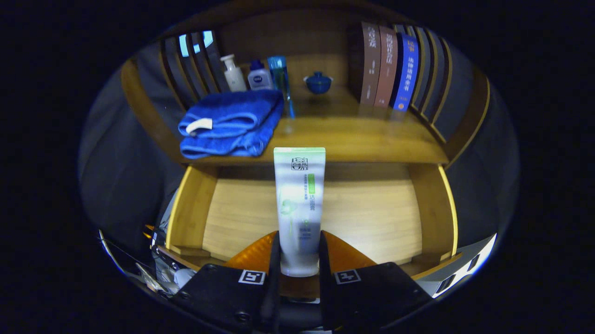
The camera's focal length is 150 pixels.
Operator: Give me the range from the camera to the tube at (299,204). (in inches)
Robot: 4.6 in or so.
Operator: Give me the range from the camera to the table at (363,138). (in inches)
Robot: 9.0 in or so.
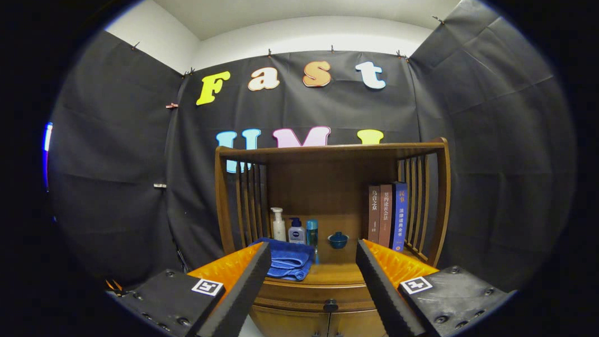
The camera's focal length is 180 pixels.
Operator: Give me the range from the camera to the wooden cabinet at (332,204). (in inches)
Robot: 29.0 in or so.
Operator: Give me the range from the camera to the small blue lidded bowl at (338,240). (in inches)
Robot: 23.7 in or so.
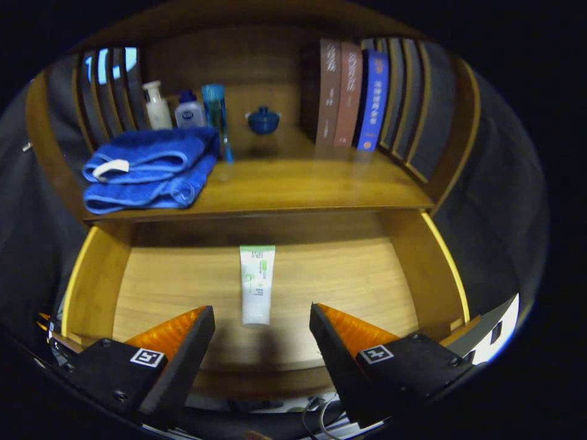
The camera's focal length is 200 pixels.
Operator: Give me the range from the camera to the folded blue towel at (150,170). (in inches)
Robot: 7.1 in or so.
Operator: Give me the range from the camera to the slim blue bottle at (215,116). (in inches)
Robot: 11.4 in or so.
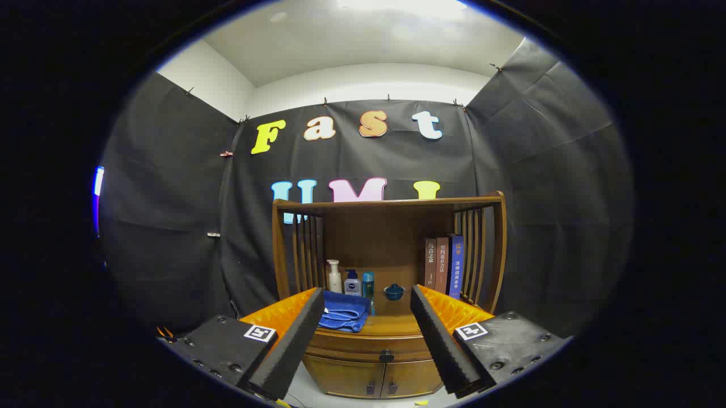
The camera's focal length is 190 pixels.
Operator: Give me the range from the camera to the point at (381,162). (in inches)
Robot: 42.0 in or so.
Operator: Give me the range from the camera to the countertop at (397,326). (in inches)
Robot: 16.0 in or so.
